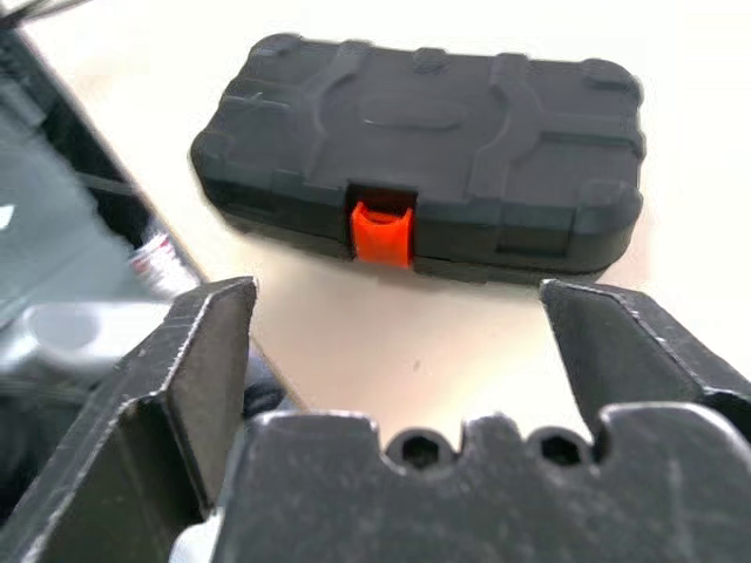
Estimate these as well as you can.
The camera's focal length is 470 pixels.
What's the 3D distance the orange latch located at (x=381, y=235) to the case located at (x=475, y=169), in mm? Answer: Around 53 mm.
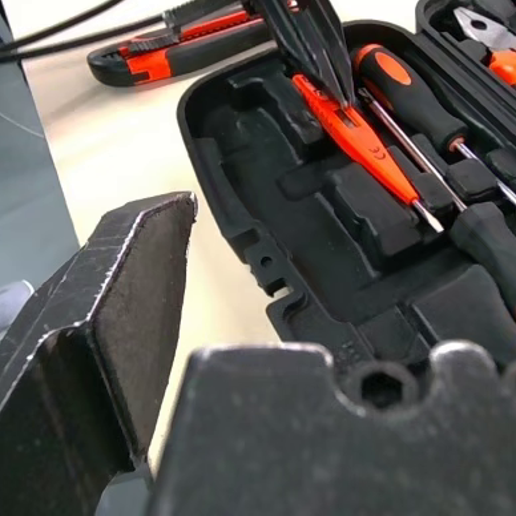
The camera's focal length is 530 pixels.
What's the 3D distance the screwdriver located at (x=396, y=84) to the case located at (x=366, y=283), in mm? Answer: Around 110 mm.
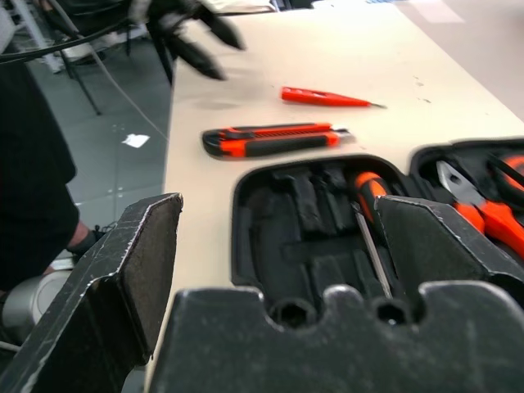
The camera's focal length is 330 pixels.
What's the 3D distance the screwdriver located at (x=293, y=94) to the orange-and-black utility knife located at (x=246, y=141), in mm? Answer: Around 101 mm.
